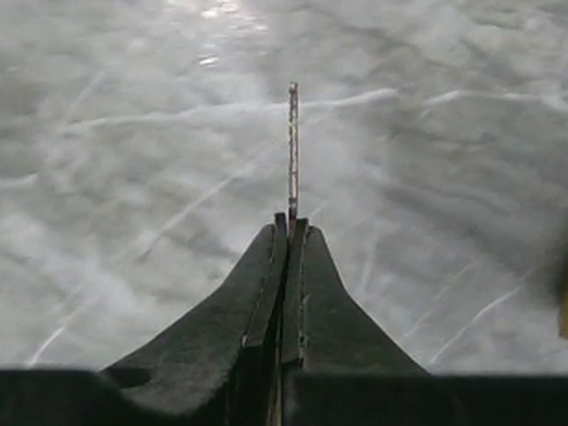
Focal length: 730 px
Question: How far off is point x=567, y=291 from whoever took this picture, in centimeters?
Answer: It's 16.9 cm away.

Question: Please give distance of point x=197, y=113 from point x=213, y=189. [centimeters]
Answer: About 2.1 cm, straight-line.

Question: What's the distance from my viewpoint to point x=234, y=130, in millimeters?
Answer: The camera is 184 mm from point x=234, y=130.

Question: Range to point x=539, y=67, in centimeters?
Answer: Approximately 15.5 cm.

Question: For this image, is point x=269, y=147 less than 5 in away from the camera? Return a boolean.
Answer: False

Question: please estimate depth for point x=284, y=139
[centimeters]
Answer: I'd estimate 18.1 cm.

